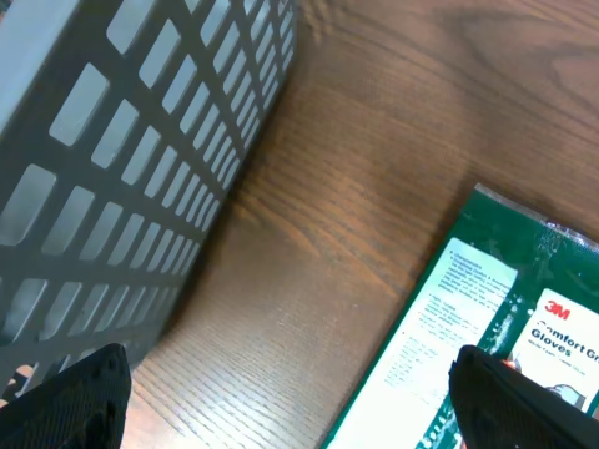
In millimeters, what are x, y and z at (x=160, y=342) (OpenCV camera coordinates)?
(-120, 102, 344)

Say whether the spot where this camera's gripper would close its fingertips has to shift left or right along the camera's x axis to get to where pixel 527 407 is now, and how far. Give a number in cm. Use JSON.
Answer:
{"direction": "right", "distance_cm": 4.1}

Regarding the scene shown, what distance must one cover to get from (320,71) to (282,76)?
0.052 metres

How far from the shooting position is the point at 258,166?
0.369 metres

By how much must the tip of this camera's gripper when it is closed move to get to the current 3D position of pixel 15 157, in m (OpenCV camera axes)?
(-0.078, -0.053, 0.018)

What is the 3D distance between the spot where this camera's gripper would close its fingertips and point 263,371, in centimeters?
25.2

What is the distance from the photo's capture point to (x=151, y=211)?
0.708 feet

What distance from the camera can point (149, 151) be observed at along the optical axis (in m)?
0.186

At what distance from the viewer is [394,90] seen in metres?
0.372

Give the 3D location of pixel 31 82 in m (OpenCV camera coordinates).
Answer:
(-0.073, -0.039, 0.107)

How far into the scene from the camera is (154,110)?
17.3 cm

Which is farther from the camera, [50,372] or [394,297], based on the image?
[394,297]

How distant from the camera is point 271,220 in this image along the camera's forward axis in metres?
0.357

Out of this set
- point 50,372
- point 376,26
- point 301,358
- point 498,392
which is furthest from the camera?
point 376,26

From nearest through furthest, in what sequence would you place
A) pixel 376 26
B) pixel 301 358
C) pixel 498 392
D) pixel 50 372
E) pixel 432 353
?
pixel 498 392 → pixel 50 372 → pixel 432 353 → pixel 301 358 → pixel 376 26

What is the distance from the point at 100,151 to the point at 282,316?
0.733 ft

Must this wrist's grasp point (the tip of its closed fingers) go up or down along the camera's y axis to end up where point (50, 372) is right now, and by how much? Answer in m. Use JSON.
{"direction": "down", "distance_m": 0.039}

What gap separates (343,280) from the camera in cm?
34.0

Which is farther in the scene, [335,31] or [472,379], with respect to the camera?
[335,31]

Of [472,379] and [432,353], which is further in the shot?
[432,353]

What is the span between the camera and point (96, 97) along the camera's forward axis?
0.462 feet

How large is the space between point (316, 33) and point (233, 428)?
14.34 inches

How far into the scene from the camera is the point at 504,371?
79 mm

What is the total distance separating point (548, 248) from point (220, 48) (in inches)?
10.12

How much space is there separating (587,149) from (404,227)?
166mm

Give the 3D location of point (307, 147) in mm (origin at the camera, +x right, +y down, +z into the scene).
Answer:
(7, -69, 368)

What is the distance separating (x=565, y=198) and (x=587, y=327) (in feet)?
0.366
